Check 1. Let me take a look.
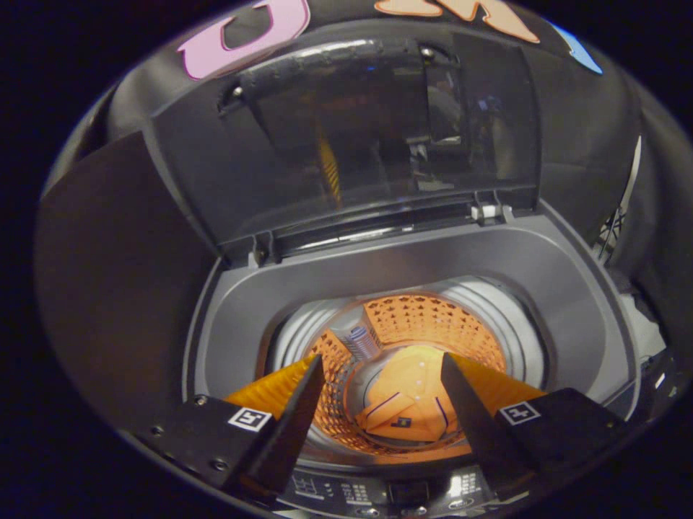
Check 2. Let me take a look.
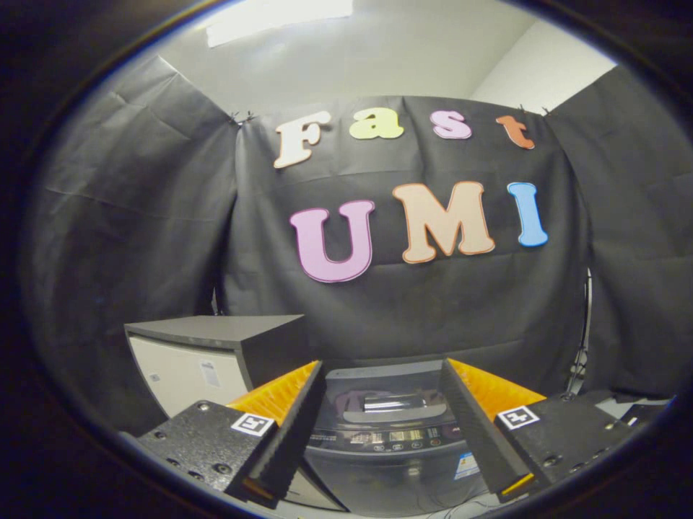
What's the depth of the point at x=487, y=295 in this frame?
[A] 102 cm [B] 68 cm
B

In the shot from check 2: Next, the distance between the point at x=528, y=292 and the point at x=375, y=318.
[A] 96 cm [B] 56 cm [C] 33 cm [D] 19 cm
B

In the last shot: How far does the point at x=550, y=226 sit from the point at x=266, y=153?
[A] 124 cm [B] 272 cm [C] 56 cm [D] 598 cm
A

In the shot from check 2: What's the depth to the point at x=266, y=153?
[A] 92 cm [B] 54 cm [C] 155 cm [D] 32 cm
A

